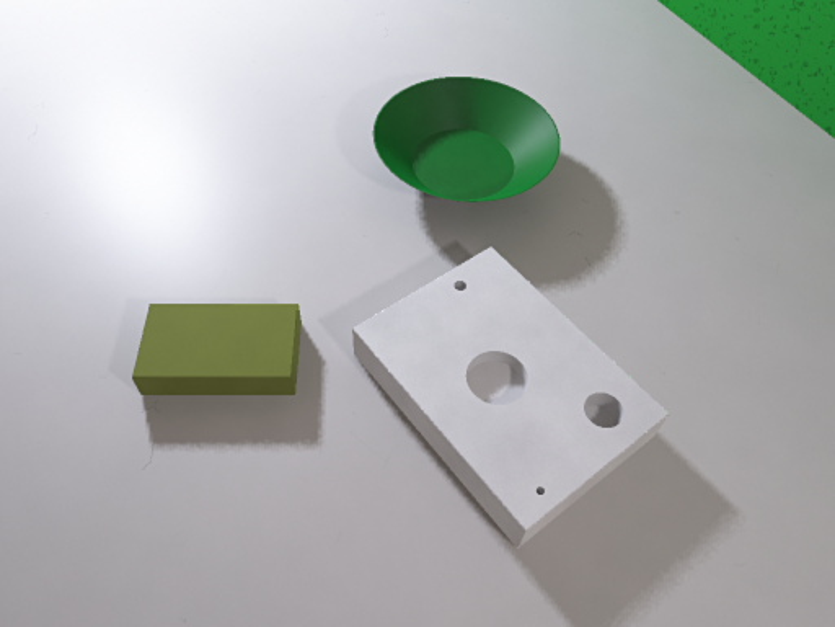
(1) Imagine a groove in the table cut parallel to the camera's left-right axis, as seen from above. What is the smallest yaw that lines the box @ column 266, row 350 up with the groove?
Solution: around 1°
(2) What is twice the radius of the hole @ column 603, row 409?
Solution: around 2.1 cm
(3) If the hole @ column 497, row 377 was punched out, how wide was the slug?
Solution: around 3.3 cm
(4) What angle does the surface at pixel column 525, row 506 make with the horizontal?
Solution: around 0°
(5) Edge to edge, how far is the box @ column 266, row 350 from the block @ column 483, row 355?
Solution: around 3.1 cm
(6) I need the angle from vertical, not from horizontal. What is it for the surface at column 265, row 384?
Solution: around 2°
